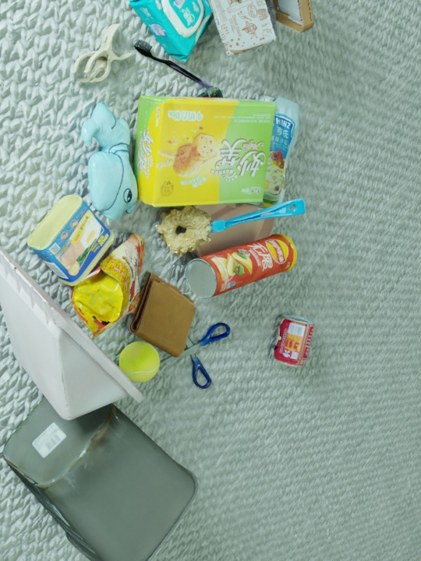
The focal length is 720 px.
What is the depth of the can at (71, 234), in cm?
100.3
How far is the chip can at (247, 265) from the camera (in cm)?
121.6
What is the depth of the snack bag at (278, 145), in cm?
122.6
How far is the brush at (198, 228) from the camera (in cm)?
115.5
